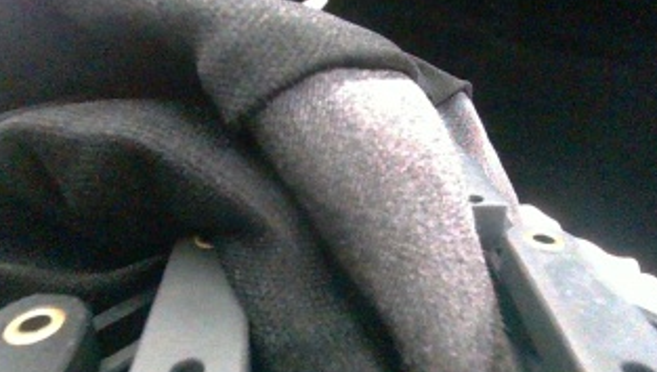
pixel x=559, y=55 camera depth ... 113.8cm.
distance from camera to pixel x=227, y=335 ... 6.1cm.
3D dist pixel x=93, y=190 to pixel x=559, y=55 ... 127.3cm.
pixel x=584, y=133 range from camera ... 118.0cm.
